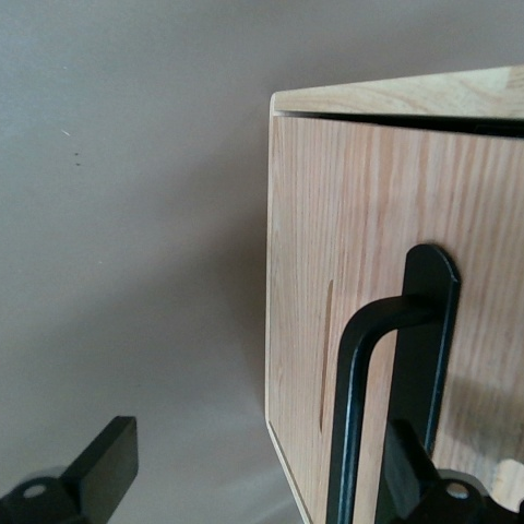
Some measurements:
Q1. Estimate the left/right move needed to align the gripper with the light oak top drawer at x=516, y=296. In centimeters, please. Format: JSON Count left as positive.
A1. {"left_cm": -7.5}

